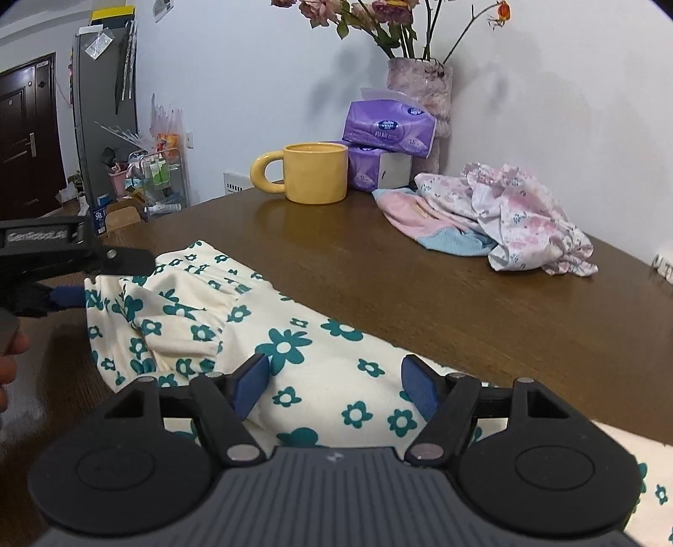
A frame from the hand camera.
Q: From this vantage point, how far off is the yellow mug near (316, 173)? Tell me briefly.
A: The yellow mug near (316, 173) sits about 41.1 centimeters away.
Q: Find the distance between the spot at pixel (228, 262) and the camera. Tell me briefly.
A: 27.6 centimeters.
Q: Please compare the spot at pixel (318, 219) and the spot at pixel (343, 241) and say which is nearer to the camera. Tell me briefly.
A: Should be the spot at pixel (343, 241).
Q: What distance separates the spot at pixel (549, 153) from the camera? Tell me briefly.
A: Estimated at 45.0 centimeters.
Q: Tell me the distance from the viewpoint to the spot at pixel (239, 189). Tell me briefly.
A: 119.6 centimeters.
Q: the depth at the spot at pixel (211, 145)? Tell me briefly.
A: Estimated at 124.2 centimeters.
